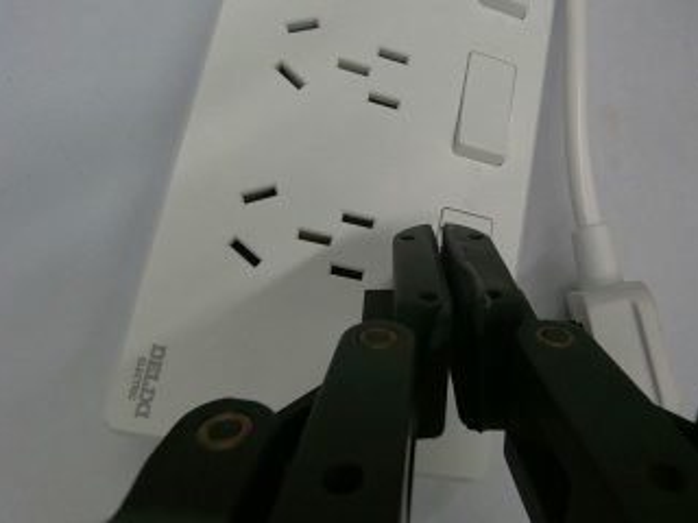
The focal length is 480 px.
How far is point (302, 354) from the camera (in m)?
0.11
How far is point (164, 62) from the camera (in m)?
0.13
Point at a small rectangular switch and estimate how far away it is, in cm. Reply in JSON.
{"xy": [480, 136], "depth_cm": 12.1}
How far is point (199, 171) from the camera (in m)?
0.11
